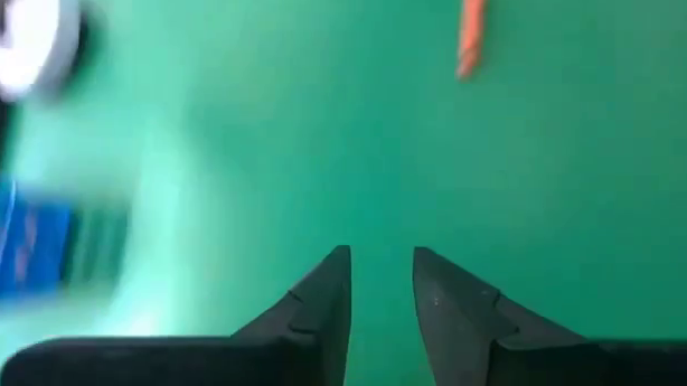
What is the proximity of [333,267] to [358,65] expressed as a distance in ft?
0.672

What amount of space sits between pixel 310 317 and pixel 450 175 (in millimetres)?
176

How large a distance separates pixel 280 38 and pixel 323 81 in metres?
0.060

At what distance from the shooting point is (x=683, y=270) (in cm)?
16.8

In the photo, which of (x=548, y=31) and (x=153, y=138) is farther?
(x=153, y=138)

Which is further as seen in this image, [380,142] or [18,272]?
[18,272]

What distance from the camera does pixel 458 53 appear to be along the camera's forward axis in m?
0.231

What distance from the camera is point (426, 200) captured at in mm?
224

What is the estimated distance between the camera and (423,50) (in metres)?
0.242

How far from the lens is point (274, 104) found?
0.938 feet

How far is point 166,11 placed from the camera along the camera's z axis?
1.186 ft

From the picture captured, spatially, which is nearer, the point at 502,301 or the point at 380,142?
the point at 502,301

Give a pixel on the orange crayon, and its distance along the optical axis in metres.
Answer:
(471, 35), 0.225 metres

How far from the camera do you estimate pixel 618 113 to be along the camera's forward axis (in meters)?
0.190

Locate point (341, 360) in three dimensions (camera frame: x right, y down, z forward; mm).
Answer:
(0, 39, 82)

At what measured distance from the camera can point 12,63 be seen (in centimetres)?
40.9

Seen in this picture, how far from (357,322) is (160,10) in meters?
0.355

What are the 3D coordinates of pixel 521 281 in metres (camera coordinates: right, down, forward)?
(0.098, 0.049, 0.195)
